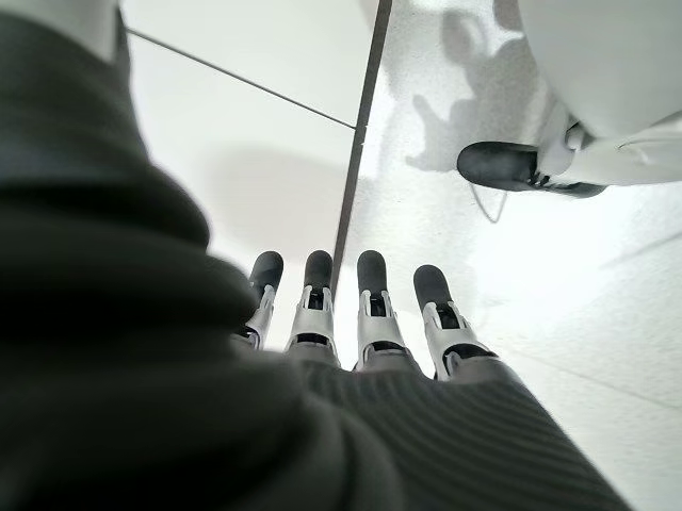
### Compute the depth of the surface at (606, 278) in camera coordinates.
About 384 mm

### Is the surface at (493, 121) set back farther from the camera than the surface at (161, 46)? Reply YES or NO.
YES

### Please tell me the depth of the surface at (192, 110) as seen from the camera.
About 238 mm

